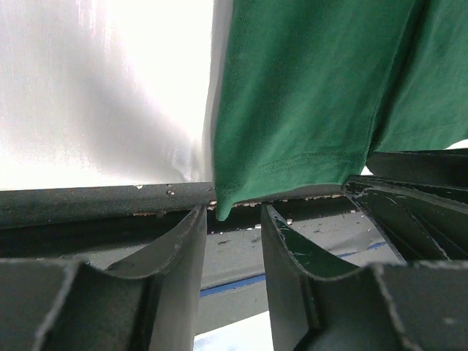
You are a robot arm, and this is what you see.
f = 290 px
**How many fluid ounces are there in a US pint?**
16 fluid ounces

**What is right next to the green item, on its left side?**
A smooth, whitish surface lies to the left of the green item.

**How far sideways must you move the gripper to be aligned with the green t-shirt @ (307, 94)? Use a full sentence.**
The lateral move that lines the hand up with the green t-shirt @ (307, 94) is 39 millimeters right.

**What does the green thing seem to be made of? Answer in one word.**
Fabric

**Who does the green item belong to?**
I can't tell from the photo who owns it.

